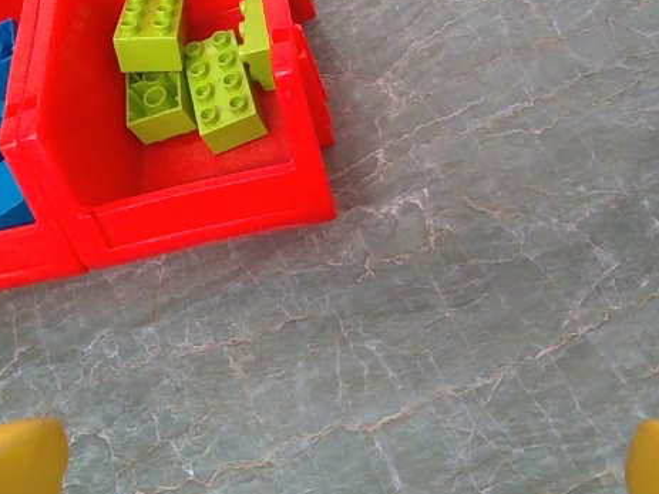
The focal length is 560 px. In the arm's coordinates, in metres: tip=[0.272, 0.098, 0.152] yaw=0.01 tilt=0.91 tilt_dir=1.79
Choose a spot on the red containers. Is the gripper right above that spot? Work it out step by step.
Red containers: at (192, 217)
Going straight down, the gripper lands at: (442, 470)
Gap right in the image ≈ -0.097 m
Gap up in the image ≈ 0.103 m
Image right, in the arm's axes = (cos(yaw), sin(yaw)) = (cos(0.01), sin(0.01)) = (1.000, 0.010)
Image up, in the arm's axes = (-sin(yaw), cos(yaw)) = (-0.010, 1.000)
Move = gap right * image right + gap up * image up = -0.097 * (1.000, 0.010) + 0.103 * (-0.010, 1.000) = (-0.098, 0.102) m
Goal = tip + move = (0.272, 0.098) + (-0.098, 0.102) = (0.174, 0.200) m
Distance to move = sqrt((-0.098)^2 + 0.102^2) = 0.141 m
Lined up (within 0.02 m)? 0.141 >= 0.02, so no
